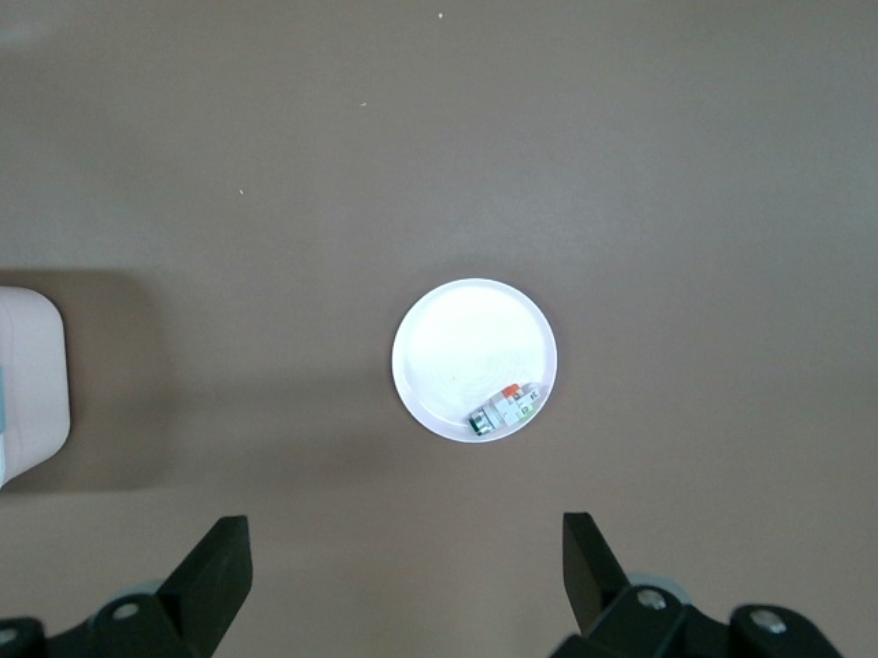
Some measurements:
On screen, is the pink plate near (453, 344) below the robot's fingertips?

Nope.

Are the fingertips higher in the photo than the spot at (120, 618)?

Yep.

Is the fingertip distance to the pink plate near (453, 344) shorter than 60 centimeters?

Yep.

